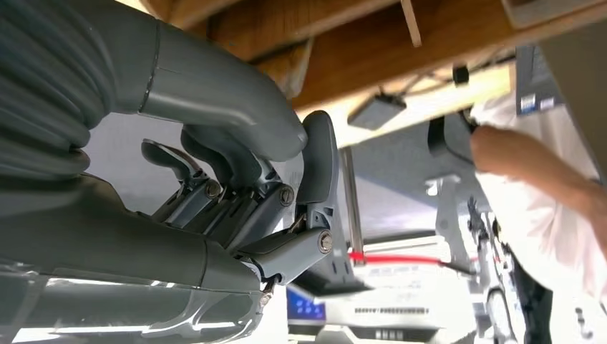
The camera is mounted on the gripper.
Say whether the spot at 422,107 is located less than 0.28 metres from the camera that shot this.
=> Nope
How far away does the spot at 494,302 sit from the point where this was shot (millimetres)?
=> 1687 millimetres
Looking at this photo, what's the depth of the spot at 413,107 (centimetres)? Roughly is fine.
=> 45 centimetres
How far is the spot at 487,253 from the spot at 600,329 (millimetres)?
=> 540 millimetres
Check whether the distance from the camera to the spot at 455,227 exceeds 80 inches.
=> Yep
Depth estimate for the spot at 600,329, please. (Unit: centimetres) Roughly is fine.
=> 147 centimetres
